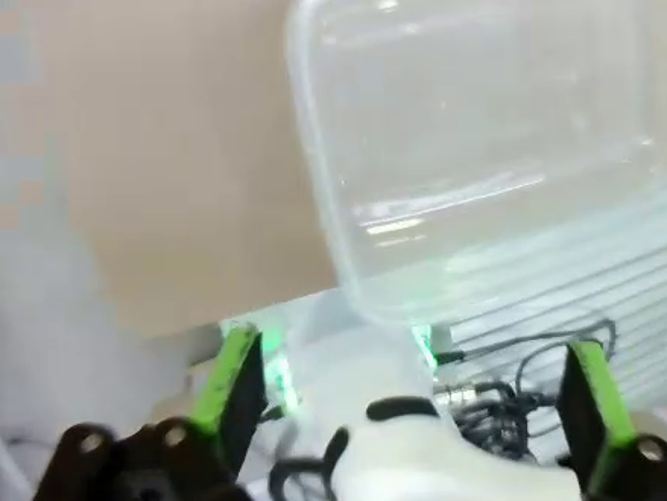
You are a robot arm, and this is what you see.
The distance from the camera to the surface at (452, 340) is 24.3 inches.
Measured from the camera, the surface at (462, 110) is 15.0 inches away.
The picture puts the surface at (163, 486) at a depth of 3.7 inches.
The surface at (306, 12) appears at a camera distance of 13.2 inches.
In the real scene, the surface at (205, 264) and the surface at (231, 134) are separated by 3.8 inches, point to point.
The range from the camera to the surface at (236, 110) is 13.9 inches.
